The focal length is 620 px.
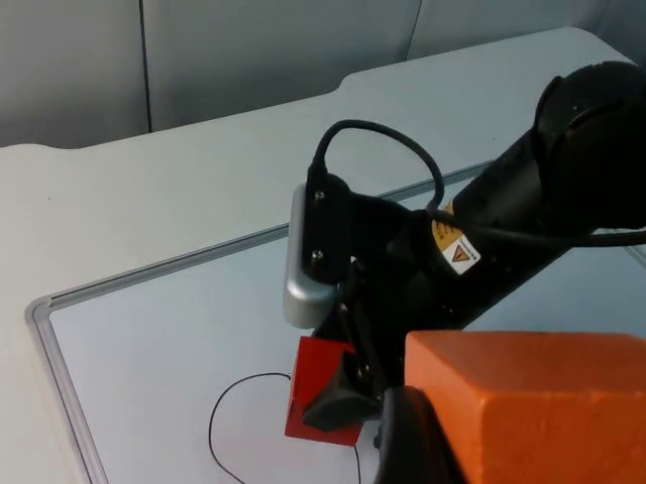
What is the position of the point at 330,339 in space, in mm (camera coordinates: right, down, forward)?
(3, 57, 411)

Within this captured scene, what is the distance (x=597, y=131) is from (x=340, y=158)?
47.9cm

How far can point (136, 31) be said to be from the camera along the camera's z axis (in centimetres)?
68.8

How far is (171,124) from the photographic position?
799 mm

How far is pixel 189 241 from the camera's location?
604 millimetres

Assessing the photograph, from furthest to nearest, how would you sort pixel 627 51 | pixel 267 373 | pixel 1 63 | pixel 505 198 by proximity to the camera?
1. pixel 627 51
2. pixel 1 63
3. pixel 267 373
4. pixel 505 198

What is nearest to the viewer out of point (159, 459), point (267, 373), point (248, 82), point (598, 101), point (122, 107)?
point (598, 101)

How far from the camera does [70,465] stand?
1.449 ft

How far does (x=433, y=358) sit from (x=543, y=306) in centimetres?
52.8

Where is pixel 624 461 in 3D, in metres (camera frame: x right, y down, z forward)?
(0.042, 0.029, 0.088)

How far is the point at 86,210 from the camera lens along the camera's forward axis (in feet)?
2.012

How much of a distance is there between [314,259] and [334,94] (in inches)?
22.36

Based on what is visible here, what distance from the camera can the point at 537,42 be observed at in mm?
1002

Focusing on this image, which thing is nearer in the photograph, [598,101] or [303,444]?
[598,101]

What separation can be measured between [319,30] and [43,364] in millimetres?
542

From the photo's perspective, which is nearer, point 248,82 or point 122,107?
point 122,107

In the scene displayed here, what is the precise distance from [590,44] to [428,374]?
106.8 cm

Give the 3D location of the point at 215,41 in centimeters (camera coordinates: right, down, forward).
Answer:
(-13.2, -25.3, 74.6)

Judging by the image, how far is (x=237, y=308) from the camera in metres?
0.551

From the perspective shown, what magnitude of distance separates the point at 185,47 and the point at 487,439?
0.722 meters

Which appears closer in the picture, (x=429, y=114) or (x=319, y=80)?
(x=429, y=114)

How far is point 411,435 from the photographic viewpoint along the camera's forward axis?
9.2 cm

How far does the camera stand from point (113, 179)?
0.649 metres
